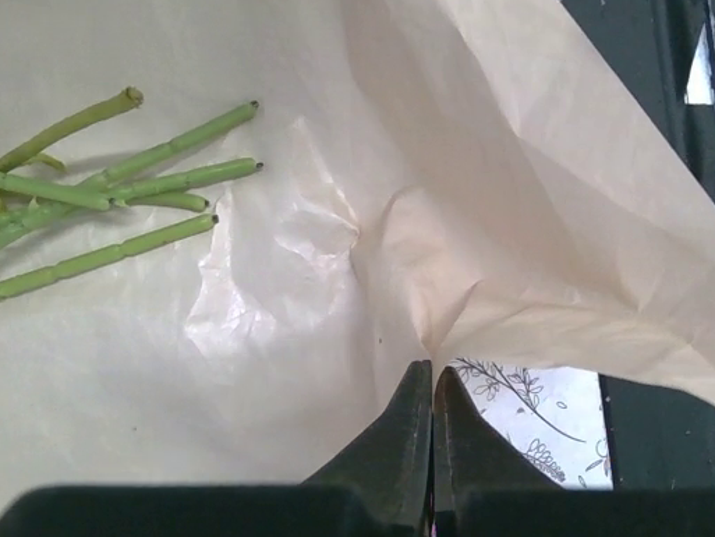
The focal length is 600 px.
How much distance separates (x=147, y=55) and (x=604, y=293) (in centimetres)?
17.0

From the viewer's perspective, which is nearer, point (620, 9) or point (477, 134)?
point (477, 134)

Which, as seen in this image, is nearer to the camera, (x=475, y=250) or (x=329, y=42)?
(x=475, y=250)

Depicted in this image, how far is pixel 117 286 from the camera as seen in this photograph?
0.215 metres

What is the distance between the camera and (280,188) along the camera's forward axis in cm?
21.6

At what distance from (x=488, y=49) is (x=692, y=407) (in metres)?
0.159

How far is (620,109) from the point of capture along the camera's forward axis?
0.132 m

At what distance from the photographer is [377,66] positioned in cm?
18.9

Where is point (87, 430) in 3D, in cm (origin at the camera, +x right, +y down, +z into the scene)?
(-9.0, 5.5, 21.3)

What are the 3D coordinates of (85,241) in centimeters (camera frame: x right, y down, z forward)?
(-8.9, -0.8, 21.6)

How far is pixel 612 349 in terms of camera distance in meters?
0.119

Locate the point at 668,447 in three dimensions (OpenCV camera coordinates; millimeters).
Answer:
(118, 68, 211)

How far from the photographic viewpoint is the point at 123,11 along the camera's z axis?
0.711ft

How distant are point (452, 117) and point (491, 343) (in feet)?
0.207

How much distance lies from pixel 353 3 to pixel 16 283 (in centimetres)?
14.2

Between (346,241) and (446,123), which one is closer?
(446,123)

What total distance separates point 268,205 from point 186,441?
86 mm

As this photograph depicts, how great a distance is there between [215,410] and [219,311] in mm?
34

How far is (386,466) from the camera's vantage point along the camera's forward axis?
0.274 ft

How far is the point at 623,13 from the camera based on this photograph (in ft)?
0.711

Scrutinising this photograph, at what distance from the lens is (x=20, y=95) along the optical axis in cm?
21.6
